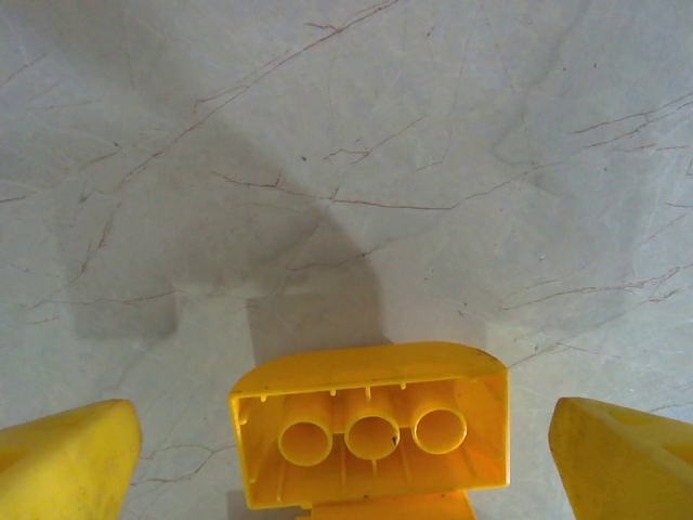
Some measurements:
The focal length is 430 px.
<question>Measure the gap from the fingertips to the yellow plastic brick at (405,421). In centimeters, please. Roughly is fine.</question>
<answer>roughly 2 centimeters</answer>
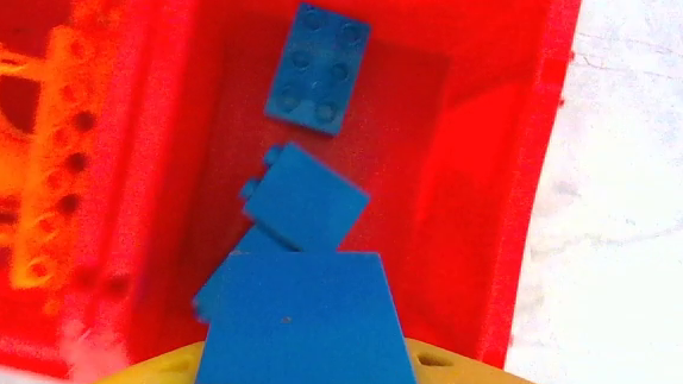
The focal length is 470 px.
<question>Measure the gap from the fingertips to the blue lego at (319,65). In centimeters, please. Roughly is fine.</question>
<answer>roughly 13 centimeters</answer>
